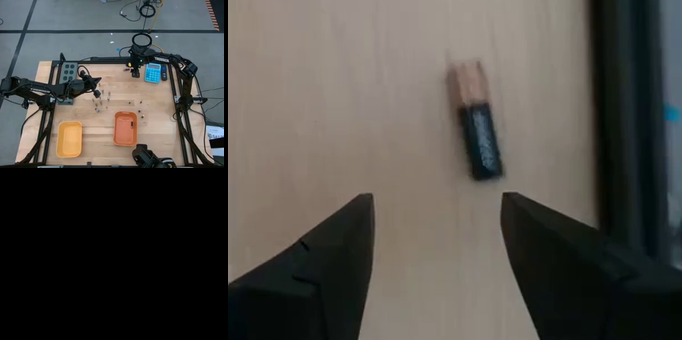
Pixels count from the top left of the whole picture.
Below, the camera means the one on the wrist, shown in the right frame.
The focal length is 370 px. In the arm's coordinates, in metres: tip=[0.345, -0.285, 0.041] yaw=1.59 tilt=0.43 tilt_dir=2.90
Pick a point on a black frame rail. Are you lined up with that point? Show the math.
Black frame rail: pixel (620, 88)
Spot straight below the gripper: (415, 195)
Gap right in the image ≈ 0.082 m
Gap up in the image ≈ 0.044 m
Image right, in the arm's axes = (cos(yaw), sin(yaw)) = (cos(1.59), sin(1.59)) = (-0.019, 1.000)
Image up, in the arm's axes = (-sin(yaw), cos(yaw)) = (-1.000, -0.019)
Move = gap right × image right + gap up × image up = 0.082 × (-0.019, 1.000) + 0.044 × (-1.000, -0.019) = (-0.046, 0.081) m
Target = tip + move = (0.345, -0.285) + (-0.046, 0.081) = (0.299, -0.204) m
Distance to move = √((-0.046)² + 0.081²) = 0.093 m
Lined up (within 0.02 m)? 0.093 ≥ 0.02, so no
